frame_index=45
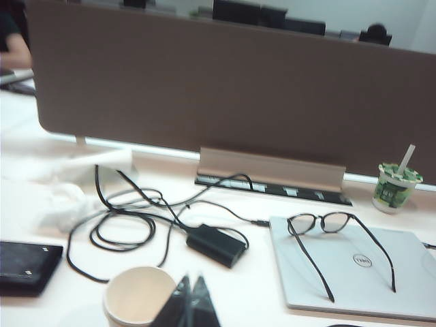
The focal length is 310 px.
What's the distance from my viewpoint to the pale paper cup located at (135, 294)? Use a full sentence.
The distance from the camera to the pale paper cup located at (135, 294) is 346mm.
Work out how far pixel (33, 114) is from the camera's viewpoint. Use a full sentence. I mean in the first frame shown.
From where the picture was taken, pixel (33, 114) is about 971mm away.
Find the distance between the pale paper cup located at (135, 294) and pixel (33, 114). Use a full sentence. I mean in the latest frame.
The vector from the pale paper cup located at (135, 294) to pixel (33, 114) has a length of 853mm.
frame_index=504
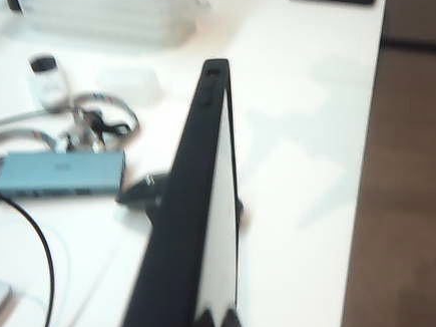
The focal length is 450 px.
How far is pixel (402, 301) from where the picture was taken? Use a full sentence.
The distance between the lens and pixel (402, 301) is 1198mm.
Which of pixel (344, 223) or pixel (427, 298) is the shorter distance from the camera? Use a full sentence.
In this photo, of pixel (344, 223) and pixel (427, 298), the one closer to the camera is pixel (344, 223).
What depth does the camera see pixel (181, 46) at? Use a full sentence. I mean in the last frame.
Pixel (181, 46) sits 733mm from the camera.
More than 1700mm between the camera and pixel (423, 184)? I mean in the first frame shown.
no
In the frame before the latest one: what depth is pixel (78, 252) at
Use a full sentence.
Pixel (78, 252) has a depth from the camera of 481mm.
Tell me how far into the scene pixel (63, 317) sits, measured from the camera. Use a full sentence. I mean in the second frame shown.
Relative to the camera, pixel (63, 317) sits at a depth of 380mm.
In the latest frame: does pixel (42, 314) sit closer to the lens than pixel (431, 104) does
yes
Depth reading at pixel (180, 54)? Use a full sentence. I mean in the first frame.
Seen from the camera, pixel (180, 54) lies at a depth of 701mm.
